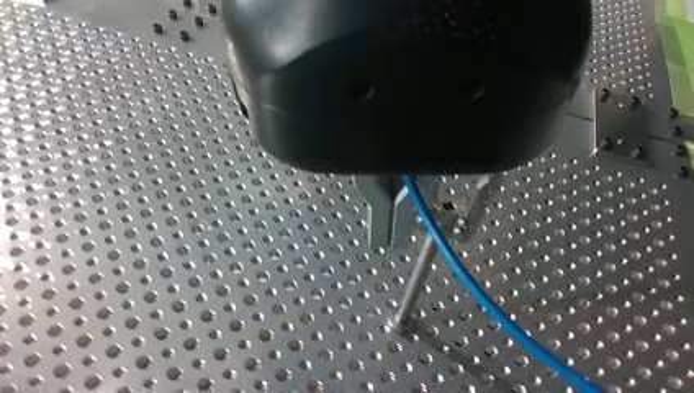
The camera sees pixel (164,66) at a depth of 48 centimetres.
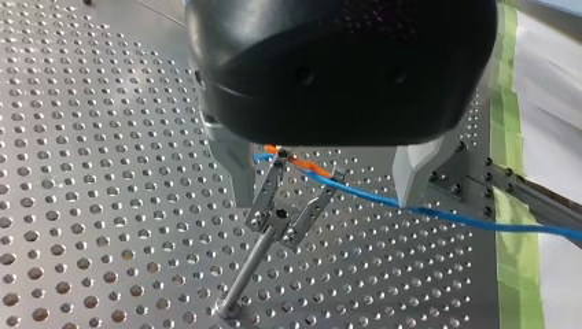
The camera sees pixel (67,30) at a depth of 42 centimetres.
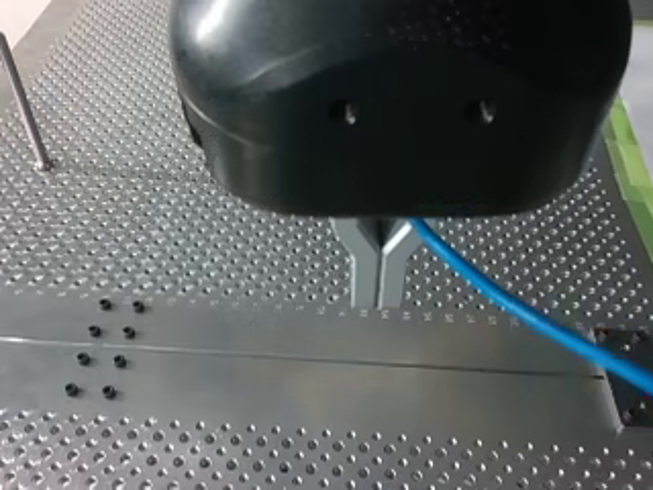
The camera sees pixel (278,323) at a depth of 56 centimetres.
